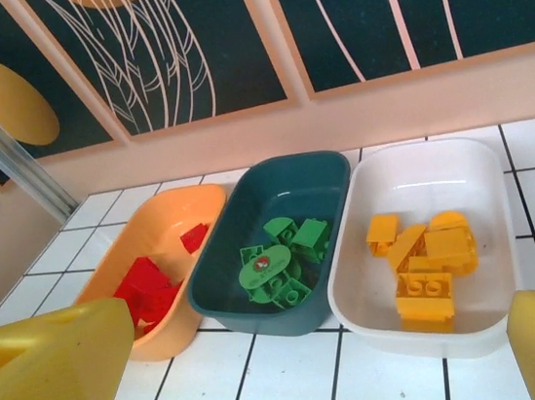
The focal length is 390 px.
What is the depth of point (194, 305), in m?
0.40
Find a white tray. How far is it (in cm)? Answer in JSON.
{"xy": [416, 180], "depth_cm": 49.2}
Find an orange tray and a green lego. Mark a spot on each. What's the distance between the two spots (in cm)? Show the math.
Orange tray: pixel (151, 234), depth ≈ 58.5 cm
Green lego: pixel (310, 242), depth ≈ 45.2 cm
Difference across the image ≈ 24.2 cm
Depth difference = 58.5 - 45.2 = 13.3 cm
Distance = sqrt(difference across the image^2 + depth difference^2) = sqrt(24.2^2 + 13.3^2) = 27.6 cm
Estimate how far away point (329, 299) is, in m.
0.35
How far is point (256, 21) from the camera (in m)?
0.50
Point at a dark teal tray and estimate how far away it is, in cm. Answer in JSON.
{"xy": [299, 187], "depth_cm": 55.9}
